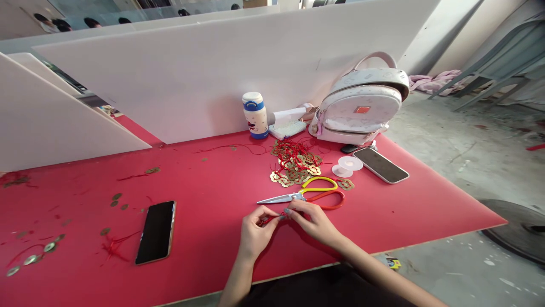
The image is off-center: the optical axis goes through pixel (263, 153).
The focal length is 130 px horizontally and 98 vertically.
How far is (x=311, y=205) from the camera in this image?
289 millimetres

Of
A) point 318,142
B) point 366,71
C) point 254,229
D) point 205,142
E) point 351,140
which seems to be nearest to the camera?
point 254,229

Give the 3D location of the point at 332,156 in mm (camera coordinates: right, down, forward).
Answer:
(240, 14, 469)

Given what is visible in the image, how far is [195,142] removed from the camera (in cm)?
58.6

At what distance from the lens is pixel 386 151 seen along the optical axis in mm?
456

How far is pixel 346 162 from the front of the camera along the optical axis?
0.38 m

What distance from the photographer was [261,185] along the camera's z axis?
415 mm

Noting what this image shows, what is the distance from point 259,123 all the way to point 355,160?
0.33 meters

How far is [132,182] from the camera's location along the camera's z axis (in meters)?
0.48

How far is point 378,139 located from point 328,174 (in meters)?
0.28

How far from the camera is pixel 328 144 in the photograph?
1.687 feet

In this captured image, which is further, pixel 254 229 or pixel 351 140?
pixel 351 140

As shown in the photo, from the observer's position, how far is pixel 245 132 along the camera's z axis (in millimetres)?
593

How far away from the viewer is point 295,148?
1.527 ft

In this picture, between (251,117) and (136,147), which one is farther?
(136,147)

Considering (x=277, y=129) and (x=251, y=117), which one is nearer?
(x=251, y=117)

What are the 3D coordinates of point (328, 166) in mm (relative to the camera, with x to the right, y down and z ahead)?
(212, 60, 438)

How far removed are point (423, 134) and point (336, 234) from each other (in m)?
2.08

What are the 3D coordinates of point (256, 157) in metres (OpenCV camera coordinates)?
(-0.028, 0.021, 0.495)

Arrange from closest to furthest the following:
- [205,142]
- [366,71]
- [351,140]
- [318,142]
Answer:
[366,71] < [351,140] < [318,142] < [205,142]

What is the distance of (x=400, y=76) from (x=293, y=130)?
321mm

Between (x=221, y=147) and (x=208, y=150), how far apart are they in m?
0.05

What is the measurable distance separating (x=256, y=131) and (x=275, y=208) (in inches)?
13.49
